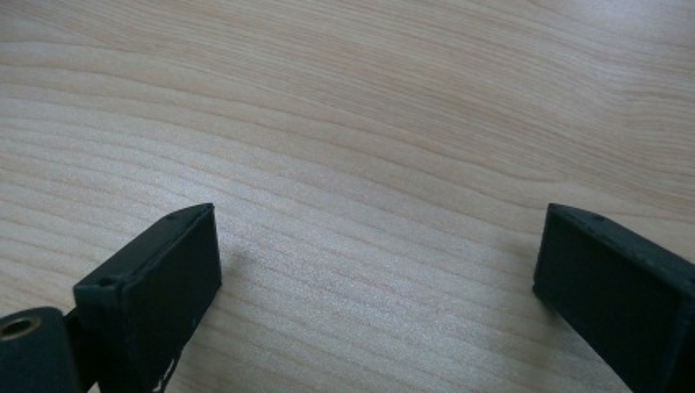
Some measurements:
> Please compare pixel <512, 295> and pixel <456, 136> and say which is nearer to the camera. Answer in a sentence.
Between pixel <512, 295> and pixel <456, 136>, the lens is nearest to pixel <512, 295>.
> Need to know the nearer one: pixel <35, 151> or pixel <456, 362>. Answer in a sentence.
In the comparison between pixel <35, 151> and pixel <456, 362>, the closer to the camera is pixel <456, 362>.
> what is distance between pixel <456, 136> and pixel <512, 295>
Answer in cm. Answer in a sentence.
From pixel <456, 136> to pixel <512, 295> it is 5.4 centimetres.
> So how far away from us is pixel <613, 333> in this picture, in cm? Answer in a sentence.
The depth of pixel <613, 333> is 6.6 centimetres.
> I want to know how far pixel <51, 238> is from the camera. Answer in cm. Answer in a sentence.
In this image, the depth of pixel <51, 238> is roughly 10.5 centimetres.
